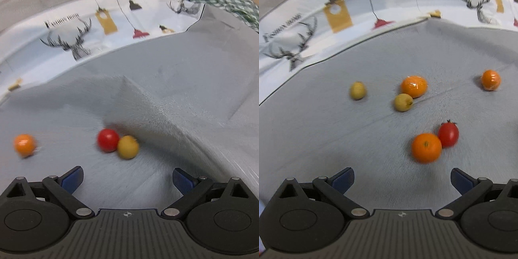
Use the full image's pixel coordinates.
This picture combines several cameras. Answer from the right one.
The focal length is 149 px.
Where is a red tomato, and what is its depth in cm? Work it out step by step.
Pixel: (448, 134)
Edge pixels: (443, 123), (453, 145)
Size in the image = √((453 − 443)² + (145 − 123)²) = 24 px
True size ≈ 3.1 cm
Distance = focal length × true size / size in the image = 149 × 3.1 / 24 = 19.2 cm
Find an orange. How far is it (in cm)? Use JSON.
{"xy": [426, 147], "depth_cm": 16.7}
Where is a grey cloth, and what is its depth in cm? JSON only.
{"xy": [328, 129], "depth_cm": 20.7}
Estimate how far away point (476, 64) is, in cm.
24.6
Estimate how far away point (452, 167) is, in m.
0.179
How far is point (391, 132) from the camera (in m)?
0.202
